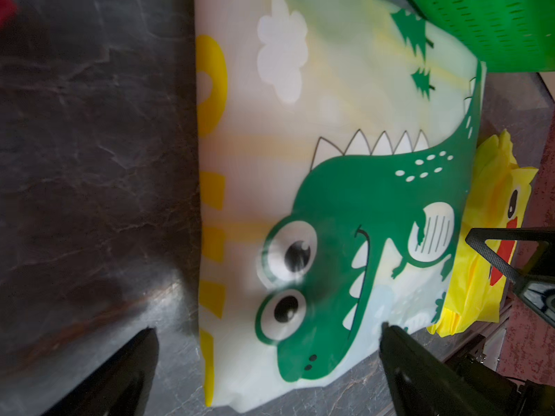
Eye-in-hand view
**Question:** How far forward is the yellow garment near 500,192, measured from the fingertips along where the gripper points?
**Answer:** 19.7 cm ahead.

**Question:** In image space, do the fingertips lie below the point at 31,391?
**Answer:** No.

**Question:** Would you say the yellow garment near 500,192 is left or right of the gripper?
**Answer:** Right, as far as I can tell.

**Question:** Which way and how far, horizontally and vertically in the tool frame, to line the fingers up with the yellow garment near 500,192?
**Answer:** You'd move 28.0 cm to the right and 2.7 cm down.

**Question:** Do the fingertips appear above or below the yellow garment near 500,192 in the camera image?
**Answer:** The fingertips appear below the yellow garment near 500,192 in the camera image.

